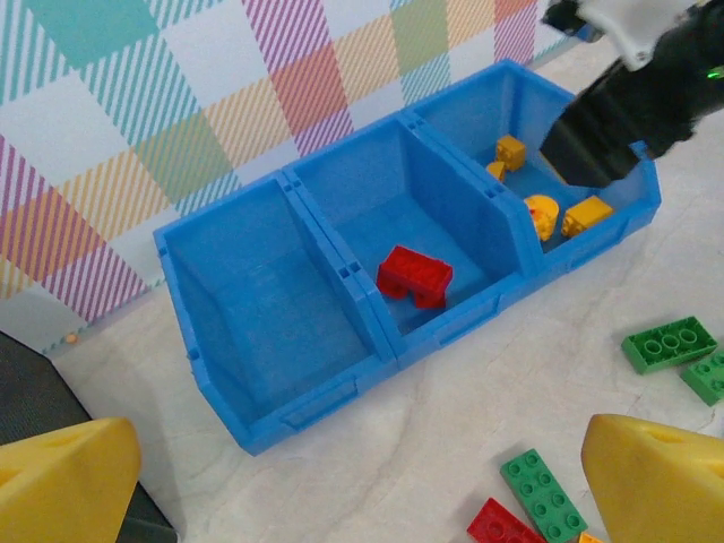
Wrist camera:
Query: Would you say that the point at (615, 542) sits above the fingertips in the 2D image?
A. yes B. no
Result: B.
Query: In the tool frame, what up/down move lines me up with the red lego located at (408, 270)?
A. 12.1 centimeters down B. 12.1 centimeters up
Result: A.
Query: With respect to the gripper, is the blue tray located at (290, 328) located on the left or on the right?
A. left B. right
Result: A.
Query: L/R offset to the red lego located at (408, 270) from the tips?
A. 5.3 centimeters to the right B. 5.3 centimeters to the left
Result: A.
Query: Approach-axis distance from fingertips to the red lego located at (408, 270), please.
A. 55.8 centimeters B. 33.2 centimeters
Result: B.
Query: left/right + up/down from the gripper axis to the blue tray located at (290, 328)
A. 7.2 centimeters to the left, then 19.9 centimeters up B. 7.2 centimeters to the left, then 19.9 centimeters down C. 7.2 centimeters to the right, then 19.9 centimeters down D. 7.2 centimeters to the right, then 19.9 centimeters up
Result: B.
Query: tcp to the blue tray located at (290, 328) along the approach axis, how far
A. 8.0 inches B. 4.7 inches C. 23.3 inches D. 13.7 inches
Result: D.
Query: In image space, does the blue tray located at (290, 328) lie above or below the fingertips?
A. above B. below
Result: A.
